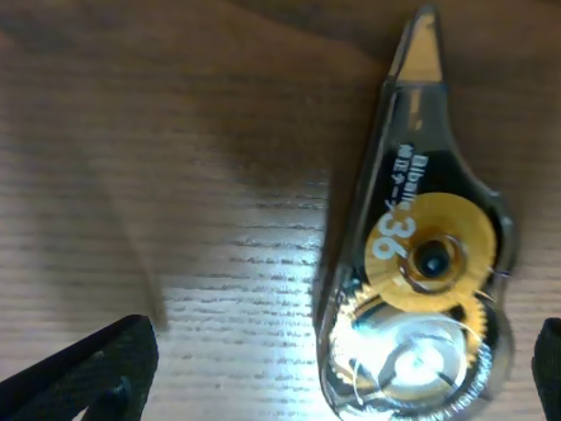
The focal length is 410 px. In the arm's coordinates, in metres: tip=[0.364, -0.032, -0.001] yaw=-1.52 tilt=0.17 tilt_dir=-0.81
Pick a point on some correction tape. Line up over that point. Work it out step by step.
Correction tape: at (422, 244)
Going straight down, the gripper lands at: (338, 339)
Offset right in the image ≈ 0.016 m
Offset up in the image ≈ 0.025 m
Image right, in the arm's axes = (cos(yaw), sin(yaw)) = (cos(-1.52), sin(-1.52)) = (0.051, -0.999)
Image up, in the arm's axes = (-sin(yaw), cos(yaw)) = (0.999, 0.051)
Move = offset right × image right + offset up × image up = 0.016 × (0.051, -0.999) + 0.025 × (0.999, 0.051) = (0.026, -0.015) m
Goal = tip + move = (0.364, -0.032) + (0.026, -0.015) = (0.390, -0.047) m
Distance to move = √(0.026² + (-0.015)²) = 0.030 m
Lined up before moving (within 0.02 m)? 0.030 ≥ 0.02, so no
